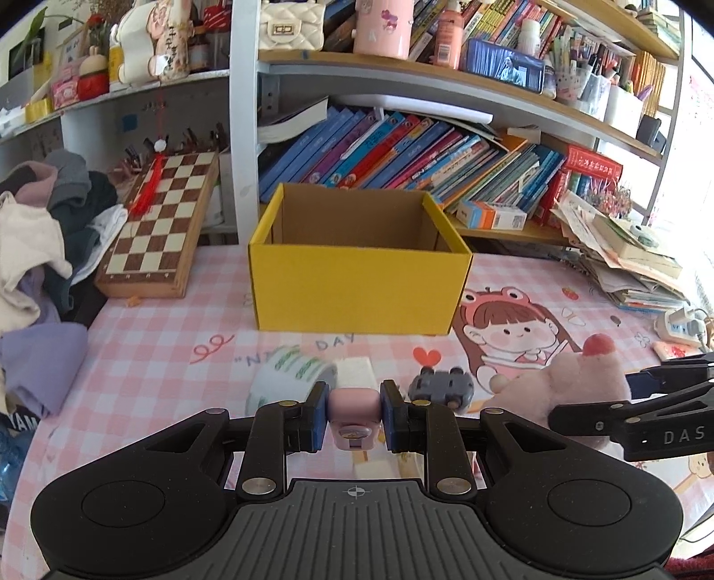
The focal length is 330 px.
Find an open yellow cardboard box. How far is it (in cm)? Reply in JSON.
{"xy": [357, 263], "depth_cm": 34.3}
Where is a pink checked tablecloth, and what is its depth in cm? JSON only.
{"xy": [147, 357], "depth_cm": 33.9}
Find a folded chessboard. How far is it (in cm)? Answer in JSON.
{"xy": [164, 227], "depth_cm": 42.5}
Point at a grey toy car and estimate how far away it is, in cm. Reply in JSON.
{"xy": [441, 386], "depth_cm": 29.8}
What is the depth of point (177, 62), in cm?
36.4
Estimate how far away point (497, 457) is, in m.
0.074
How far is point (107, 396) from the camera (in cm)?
28.4
